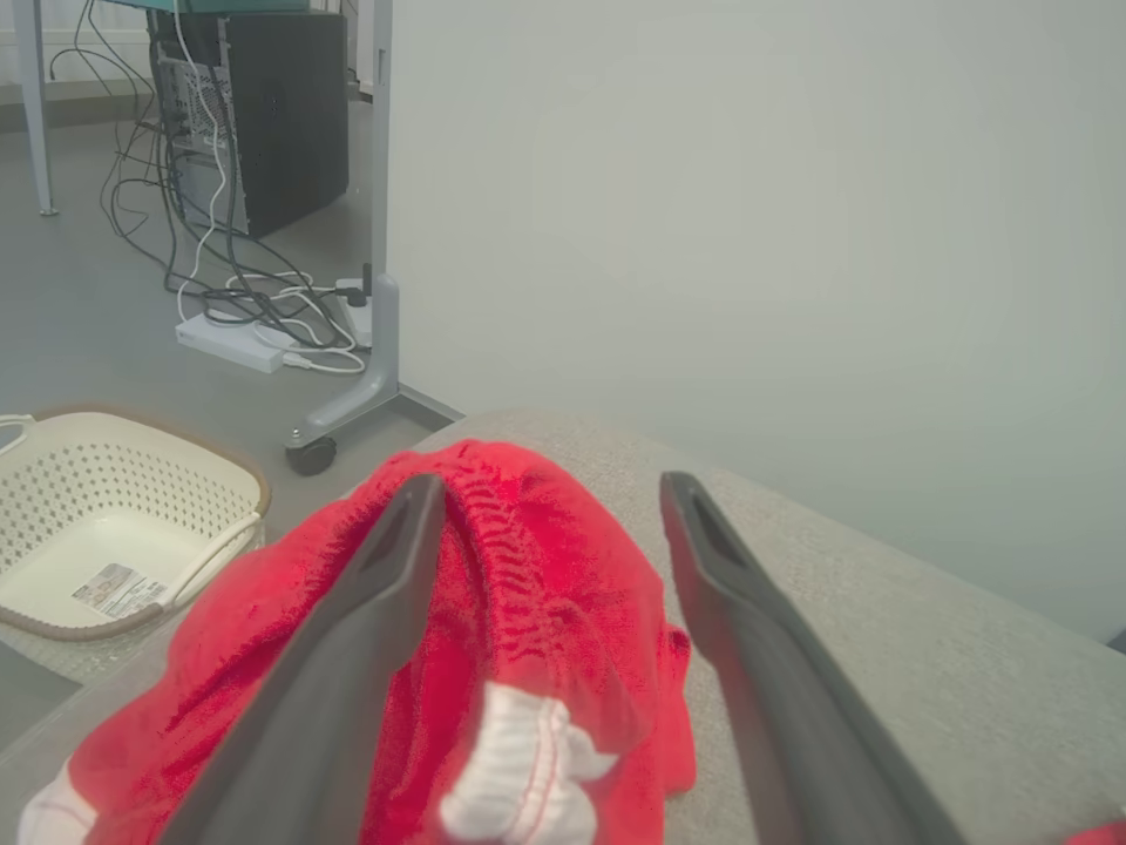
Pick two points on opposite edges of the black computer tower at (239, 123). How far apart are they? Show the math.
Actual span: about 44.5 cm
Opposite edges: (161, 125), (347, 122)
Span in the image = sqrt((347 - 161)^2 + (125 - 122)^2) = 186 px
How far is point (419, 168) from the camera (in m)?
0.66
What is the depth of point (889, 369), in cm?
53.5
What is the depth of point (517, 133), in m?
0.59
